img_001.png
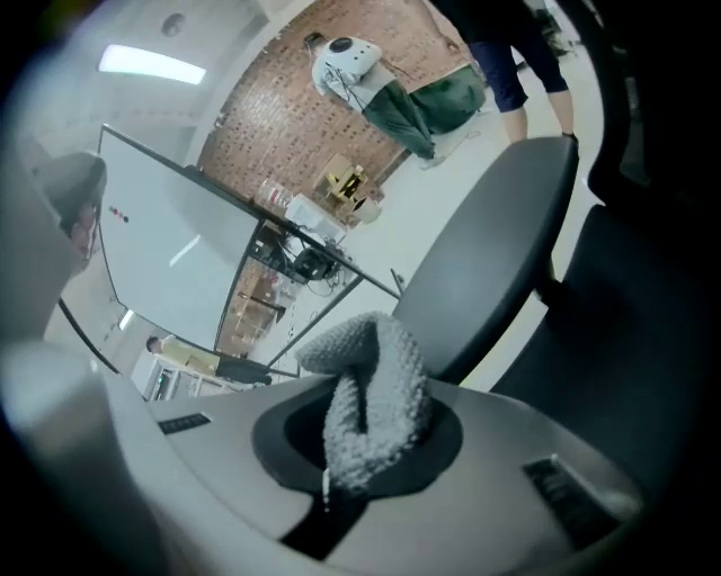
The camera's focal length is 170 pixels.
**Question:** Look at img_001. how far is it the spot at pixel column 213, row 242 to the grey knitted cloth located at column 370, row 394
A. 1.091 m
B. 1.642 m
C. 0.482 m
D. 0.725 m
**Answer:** D. 0.725 m

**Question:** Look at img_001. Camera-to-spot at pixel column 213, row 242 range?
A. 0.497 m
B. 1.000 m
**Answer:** A. 0.497 m

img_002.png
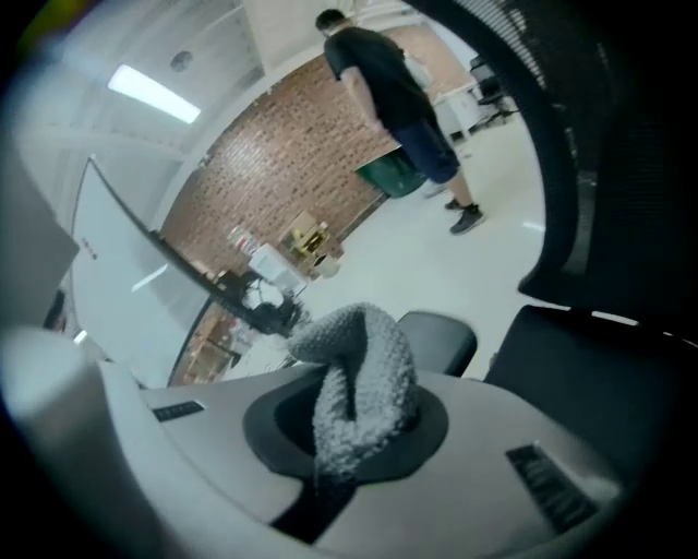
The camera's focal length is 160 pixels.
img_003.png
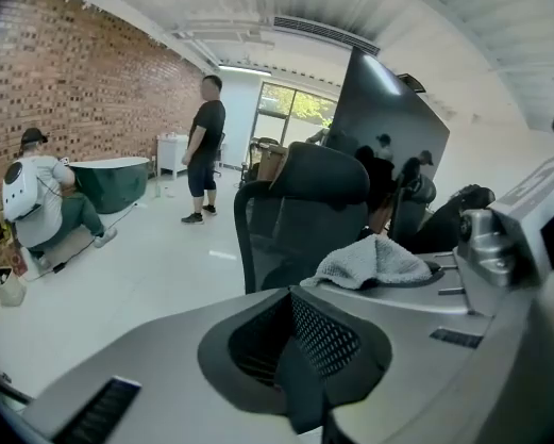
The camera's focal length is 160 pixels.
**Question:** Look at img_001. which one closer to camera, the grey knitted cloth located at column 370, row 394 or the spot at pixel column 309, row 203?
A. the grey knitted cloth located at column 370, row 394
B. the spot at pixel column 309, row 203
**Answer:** A. the grey knitted cloth located at column 370, row 394

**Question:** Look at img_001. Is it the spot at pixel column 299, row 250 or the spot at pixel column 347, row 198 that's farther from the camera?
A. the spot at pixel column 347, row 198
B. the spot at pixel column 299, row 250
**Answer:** A. the spot at pixel column 347, row 198

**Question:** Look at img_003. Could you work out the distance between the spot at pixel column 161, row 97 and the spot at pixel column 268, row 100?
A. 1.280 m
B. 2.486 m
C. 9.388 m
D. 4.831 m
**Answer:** B. 2.486 m

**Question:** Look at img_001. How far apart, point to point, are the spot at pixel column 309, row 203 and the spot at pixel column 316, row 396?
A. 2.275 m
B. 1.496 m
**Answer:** A. 2.275 m

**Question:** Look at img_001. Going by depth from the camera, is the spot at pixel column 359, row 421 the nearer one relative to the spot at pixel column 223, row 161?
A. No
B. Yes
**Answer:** B. Yes

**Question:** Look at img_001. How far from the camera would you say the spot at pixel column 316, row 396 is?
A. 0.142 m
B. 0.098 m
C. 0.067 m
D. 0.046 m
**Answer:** C. 0.067 m

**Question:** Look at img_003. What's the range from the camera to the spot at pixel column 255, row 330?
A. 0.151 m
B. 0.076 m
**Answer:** B. 0.076 m

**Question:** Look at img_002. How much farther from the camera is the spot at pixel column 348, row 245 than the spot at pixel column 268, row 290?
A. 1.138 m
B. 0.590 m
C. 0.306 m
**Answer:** B. 0.590 m

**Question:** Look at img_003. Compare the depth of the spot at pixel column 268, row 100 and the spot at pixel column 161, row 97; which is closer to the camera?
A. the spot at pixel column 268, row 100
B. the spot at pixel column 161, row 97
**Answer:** B. the spot at pixel column 161, row 97

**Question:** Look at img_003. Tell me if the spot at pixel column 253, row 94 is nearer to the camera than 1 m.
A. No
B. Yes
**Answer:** A. No

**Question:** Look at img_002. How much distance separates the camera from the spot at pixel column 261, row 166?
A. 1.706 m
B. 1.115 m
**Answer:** A. 1.706 m

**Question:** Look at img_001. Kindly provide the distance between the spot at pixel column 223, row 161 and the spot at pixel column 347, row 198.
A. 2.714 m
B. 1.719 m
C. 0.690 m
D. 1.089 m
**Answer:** B. 1.719 m

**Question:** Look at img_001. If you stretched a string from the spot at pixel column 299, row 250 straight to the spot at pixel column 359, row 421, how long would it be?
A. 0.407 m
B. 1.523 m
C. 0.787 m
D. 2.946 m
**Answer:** B. 1.523 m

